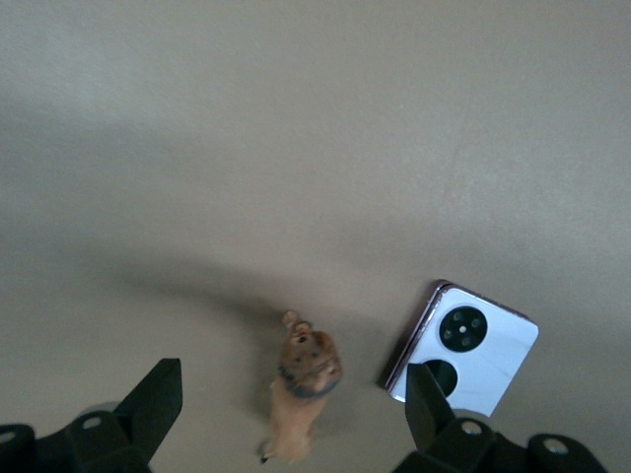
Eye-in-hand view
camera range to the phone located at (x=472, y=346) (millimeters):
247
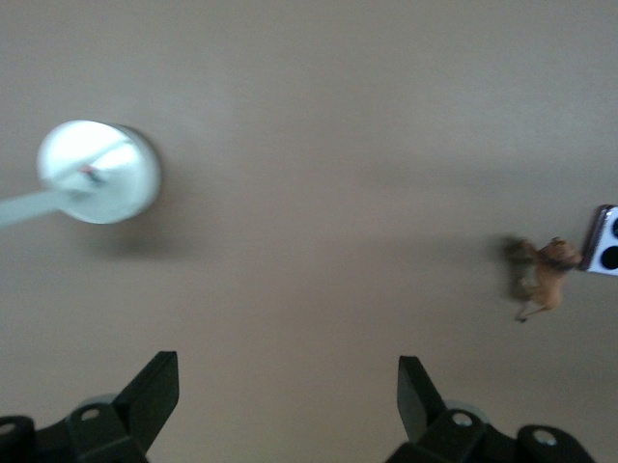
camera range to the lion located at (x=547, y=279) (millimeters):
439
